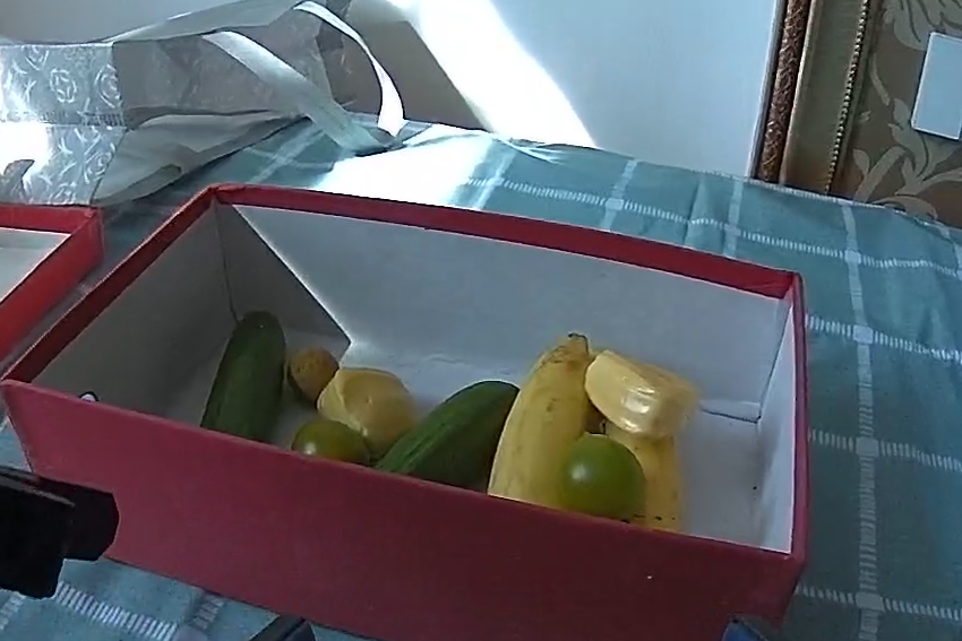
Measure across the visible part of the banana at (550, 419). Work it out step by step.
Actual size ≈ 3.3 cm
Edge pixels: (512, 407), (585, 431)
Size in the image = √((585 - 512)² + (431 - 407)²) = 77 px
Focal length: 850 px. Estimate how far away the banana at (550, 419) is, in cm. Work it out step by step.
Depth = focal length · actual size / size in the image = 850 · 3.3 / 77 = 36.4 cm
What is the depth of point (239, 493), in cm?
28.7
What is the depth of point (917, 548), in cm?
37.1
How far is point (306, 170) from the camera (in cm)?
62.9
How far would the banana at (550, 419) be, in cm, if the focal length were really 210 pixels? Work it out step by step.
Depth = focal length · actual size / size in the image = 210 · 3.3 / 77 = 9.0 cm
